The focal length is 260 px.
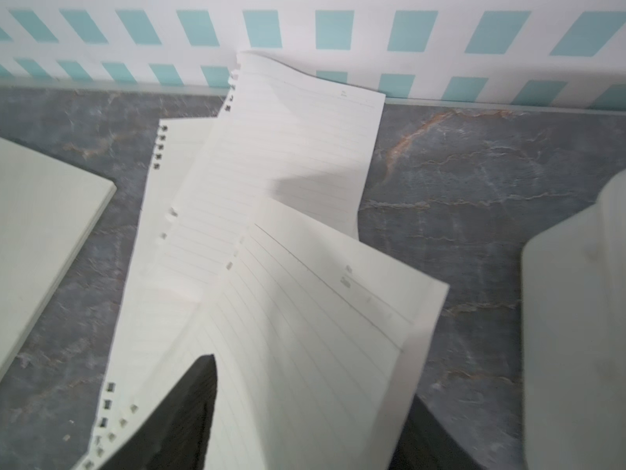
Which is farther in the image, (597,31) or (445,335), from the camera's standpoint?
(597,31)

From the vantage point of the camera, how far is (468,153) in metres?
0.229

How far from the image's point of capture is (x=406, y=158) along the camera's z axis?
9.04 inches

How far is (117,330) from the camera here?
0.606 feet

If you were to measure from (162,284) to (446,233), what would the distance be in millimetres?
219

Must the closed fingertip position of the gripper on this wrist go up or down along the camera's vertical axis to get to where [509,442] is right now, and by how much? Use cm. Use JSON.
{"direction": "down", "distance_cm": 6.2}

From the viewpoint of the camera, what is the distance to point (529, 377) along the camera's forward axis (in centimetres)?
16.8

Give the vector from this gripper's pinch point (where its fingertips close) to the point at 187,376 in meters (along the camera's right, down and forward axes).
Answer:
(-0.031, -0.007, -0.016)

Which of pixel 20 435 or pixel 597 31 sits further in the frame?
pixel 597 31

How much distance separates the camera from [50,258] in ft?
0.660

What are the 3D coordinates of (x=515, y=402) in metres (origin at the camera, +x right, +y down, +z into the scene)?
(0.119, 0.092, 0.170)

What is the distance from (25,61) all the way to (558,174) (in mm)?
541

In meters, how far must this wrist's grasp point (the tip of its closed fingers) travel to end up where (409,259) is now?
0.134

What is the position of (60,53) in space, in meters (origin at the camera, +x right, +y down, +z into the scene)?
(-0.276, -0.184, 0.258)

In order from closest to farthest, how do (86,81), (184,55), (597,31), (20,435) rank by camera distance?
(20,435), (597,31), (184,55), (86,81)

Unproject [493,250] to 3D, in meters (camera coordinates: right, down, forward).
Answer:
(0.128, 0.010, 0.201)

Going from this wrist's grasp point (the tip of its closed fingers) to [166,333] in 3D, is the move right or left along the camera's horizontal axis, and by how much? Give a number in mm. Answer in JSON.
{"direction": "left", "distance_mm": 99}

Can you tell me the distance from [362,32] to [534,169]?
6.80 inches

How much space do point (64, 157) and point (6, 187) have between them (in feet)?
0.189

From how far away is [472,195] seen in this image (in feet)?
0.709

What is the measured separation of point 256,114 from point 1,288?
25.4 cm

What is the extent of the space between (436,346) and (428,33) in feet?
0.739

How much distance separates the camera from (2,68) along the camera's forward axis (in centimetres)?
27.8

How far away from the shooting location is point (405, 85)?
10.40 inches

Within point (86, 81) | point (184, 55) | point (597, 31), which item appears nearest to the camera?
point (597, 31)

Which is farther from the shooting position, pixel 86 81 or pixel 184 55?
pixel 86 81

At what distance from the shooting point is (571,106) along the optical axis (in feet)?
0.868
